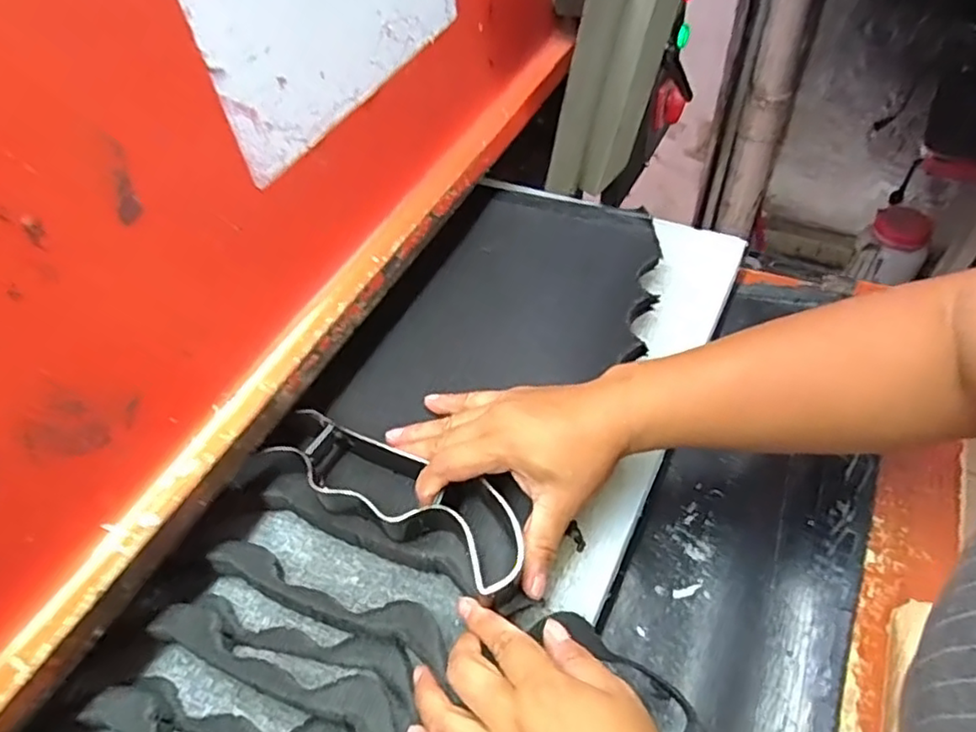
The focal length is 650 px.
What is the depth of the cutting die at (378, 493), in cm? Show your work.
Edge pixels: (284, 420), (521, 570)
Physical size ≈ 18.1 cm
Size in pixels = √((521 − 284)² + (570 − 420)²) = 280 px
Distance from the camera = focal length × physical size / size in pixels = 650 × 18.1 / 280 = 42.0 cm
